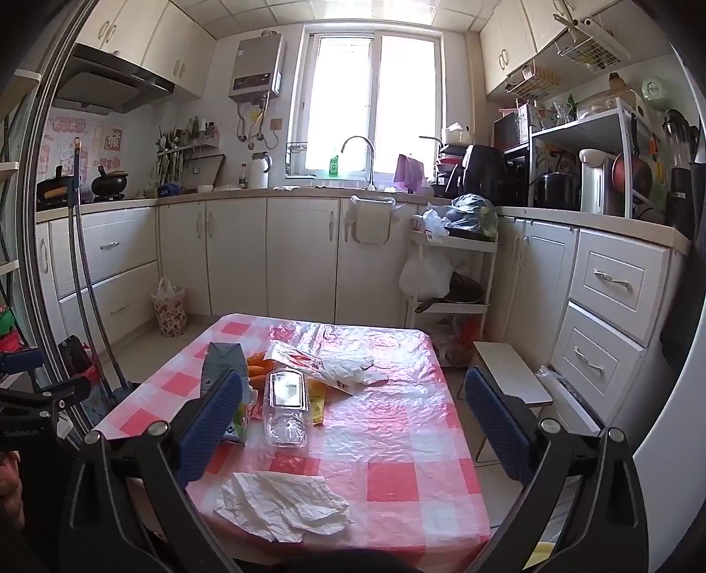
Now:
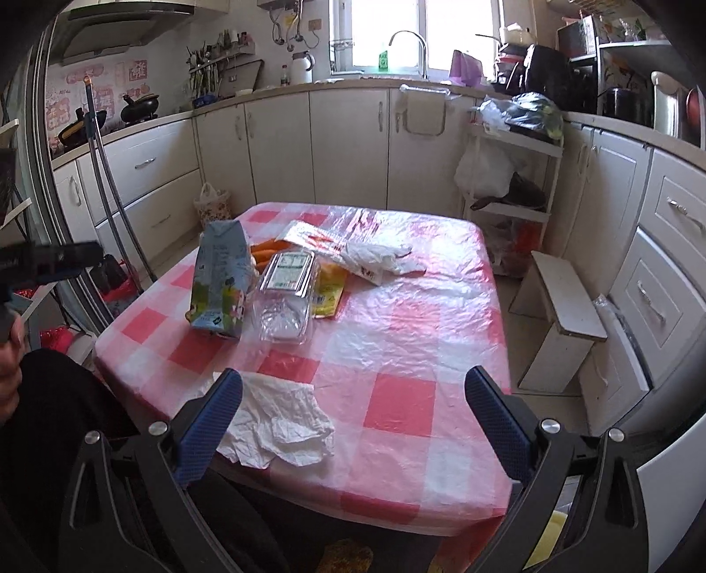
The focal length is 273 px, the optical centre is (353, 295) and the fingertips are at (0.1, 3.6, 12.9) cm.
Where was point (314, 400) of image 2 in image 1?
[327, 487]
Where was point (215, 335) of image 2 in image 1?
[226, 441]
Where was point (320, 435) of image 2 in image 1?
[339, 511]
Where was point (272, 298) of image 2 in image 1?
[280, 412]
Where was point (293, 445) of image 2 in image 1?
[319, 521]
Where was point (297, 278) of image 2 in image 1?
[296, 396]
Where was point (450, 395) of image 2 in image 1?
[428, 470]
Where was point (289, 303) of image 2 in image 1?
[295, 416]
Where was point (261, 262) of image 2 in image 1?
[252, 377]
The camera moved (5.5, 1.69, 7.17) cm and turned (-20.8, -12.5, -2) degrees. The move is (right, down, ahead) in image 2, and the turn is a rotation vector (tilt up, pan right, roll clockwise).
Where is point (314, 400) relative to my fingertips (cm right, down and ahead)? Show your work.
Match in image 1: (327, 487)
Lens distortion: too large to triangulate
Estimated depth ≈ 20.3 cm
Right of the camera ≈ -3.0 cm
Down from the camera ≈ 8.3 cm
Offset = (right, down, depth) − fingertips = (-3.0, 8.3, 20.3) − (0.1, 3.6, 12.9) = (-3.1, 4.7, 7.4) cm
Between the fingers? no
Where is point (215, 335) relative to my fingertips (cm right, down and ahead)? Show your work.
Match in image 1: (226, 441)
Lens distortion: too large to triangulate
Estimated depth ≈ 27.5 cm
Right of the camera ≈ -15.4 cm
Down from the camera ≈ 4.4 cm
Offset = (right, down, depth) − fingertips = (-15.4, 4.4, 27.5) − (0.1, 3.6, 12.9) = (-15.5, 0.8, 14.6) cm
Between the fingers? no
